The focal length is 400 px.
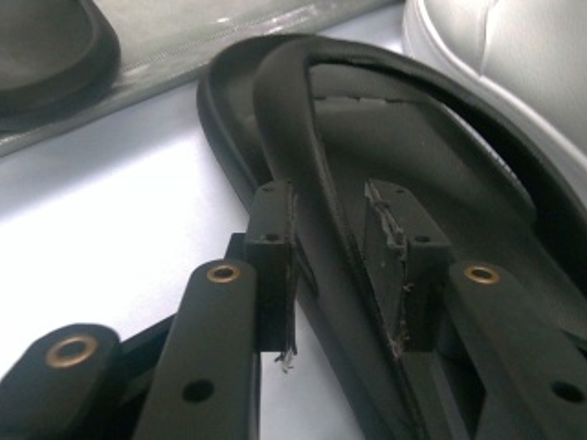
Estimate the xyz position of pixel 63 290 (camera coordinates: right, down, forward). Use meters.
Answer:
(-0.092, 0.028, 0.162)

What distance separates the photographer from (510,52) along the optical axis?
18.2 cm

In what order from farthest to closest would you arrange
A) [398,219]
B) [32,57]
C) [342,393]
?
[32,57] → [342,393] → [398,219]

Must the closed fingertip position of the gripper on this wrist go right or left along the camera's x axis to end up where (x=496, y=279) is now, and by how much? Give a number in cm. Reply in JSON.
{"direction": "right", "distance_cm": 3.0}

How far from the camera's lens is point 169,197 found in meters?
0.189

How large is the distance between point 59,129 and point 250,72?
0.339 ft

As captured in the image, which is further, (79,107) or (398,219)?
(79,107)

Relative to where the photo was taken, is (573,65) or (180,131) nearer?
(573,65)

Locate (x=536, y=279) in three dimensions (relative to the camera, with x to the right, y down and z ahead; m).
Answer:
(0.104, 0.025, 0.166)

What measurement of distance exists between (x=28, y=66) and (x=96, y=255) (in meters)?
0.096

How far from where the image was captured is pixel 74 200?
0.614 ft

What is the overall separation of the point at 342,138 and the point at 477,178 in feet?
0.229

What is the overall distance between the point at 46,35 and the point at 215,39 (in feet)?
0.306

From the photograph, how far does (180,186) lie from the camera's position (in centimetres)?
19.3

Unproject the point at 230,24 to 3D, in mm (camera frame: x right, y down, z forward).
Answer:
(-42, -131, 267)

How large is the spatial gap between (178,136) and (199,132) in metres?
0.011

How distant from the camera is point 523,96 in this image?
178mm

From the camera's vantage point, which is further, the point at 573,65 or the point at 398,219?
the point at 573,65

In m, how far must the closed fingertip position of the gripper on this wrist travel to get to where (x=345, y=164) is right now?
0.089

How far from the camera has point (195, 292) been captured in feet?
0.232

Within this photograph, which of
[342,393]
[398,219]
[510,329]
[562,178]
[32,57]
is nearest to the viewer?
[510,329]

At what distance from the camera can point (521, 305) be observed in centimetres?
6.5

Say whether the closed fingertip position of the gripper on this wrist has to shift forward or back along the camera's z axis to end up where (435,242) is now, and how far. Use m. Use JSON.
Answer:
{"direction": "back", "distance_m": 0.031}

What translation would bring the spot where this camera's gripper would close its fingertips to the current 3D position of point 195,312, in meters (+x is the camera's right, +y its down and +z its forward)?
(-0.024, 0.020, -0.042)

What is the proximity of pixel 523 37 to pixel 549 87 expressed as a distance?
0.028 m

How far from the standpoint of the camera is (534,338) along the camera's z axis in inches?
2.25

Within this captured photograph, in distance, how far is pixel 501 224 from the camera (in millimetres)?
181
